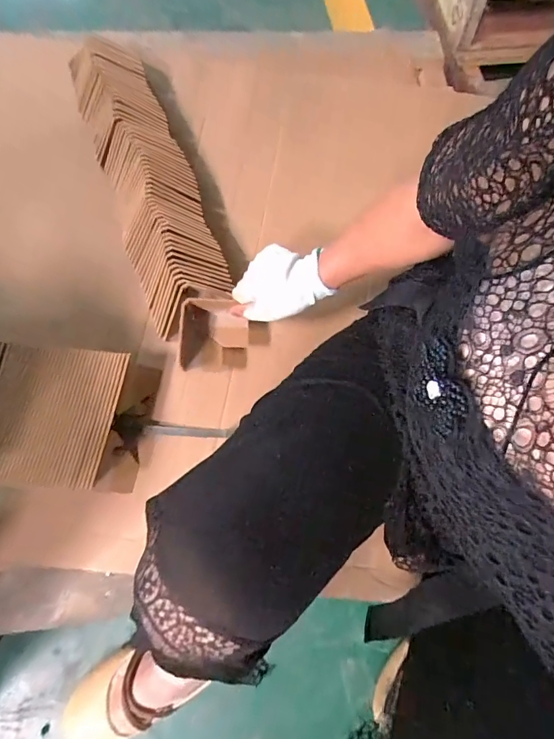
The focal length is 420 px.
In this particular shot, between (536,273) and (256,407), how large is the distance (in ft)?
0.839

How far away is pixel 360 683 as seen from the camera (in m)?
0.605

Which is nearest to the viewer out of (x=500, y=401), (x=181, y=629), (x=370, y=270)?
(x=500, y=401)

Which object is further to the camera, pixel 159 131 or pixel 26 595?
pixel 159 131

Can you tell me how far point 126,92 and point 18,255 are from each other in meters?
0.324

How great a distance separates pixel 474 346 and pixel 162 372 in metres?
0.496

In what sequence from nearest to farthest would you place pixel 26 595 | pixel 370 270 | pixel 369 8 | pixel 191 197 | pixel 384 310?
pixel 384 310, pixel 370 270, pixel 26 595, pixel 191 197, pixel 369 8

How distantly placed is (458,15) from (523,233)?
40.63 inches

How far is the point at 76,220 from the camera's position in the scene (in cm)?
73.9

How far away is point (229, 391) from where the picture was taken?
0.600 metres

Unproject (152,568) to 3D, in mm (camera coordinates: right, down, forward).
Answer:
(-72, 118, 283)

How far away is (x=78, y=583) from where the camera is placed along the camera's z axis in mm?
564

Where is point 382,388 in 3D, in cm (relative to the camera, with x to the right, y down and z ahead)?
(9.2, 1.4, 34.9)

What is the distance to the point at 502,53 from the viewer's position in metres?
0.822

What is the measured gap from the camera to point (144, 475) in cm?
57.6

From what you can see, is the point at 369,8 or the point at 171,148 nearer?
the point at 171,148

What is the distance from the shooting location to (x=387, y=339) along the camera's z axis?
1.212 ft

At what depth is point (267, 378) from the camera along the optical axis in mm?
599

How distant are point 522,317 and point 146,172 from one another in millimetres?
601

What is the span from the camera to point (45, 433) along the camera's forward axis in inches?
21.52

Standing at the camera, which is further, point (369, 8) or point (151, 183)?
point (369, 8)

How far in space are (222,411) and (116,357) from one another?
150mm

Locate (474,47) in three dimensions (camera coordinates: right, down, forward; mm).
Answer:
(440, -722, 812)
